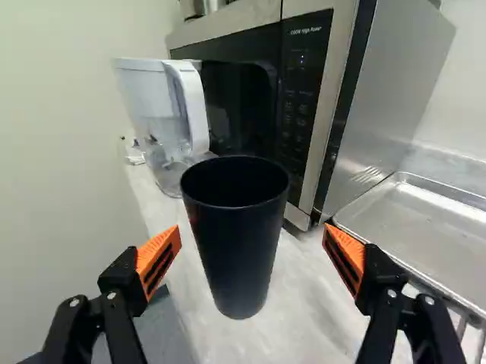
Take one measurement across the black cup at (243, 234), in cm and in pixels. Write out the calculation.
Actual span ≈ 7.0 cm
Edge pixels: (198, 246), (281, 225)
Apparent span = √((281 - 198)² + (246 - 225)²) = 86 px
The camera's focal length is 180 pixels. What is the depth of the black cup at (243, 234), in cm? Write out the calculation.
Distance = focal length · actual span / apparent span = 180 · 7.0 / 86 = 14.7 cm
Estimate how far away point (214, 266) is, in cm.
15.6
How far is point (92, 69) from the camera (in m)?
0.53
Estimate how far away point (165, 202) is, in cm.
40.1
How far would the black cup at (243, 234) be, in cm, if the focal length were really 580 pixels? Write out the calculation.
Distance = focal length · actual span / apparent span = 580 · 7.0 / 86 = 47.2 cm
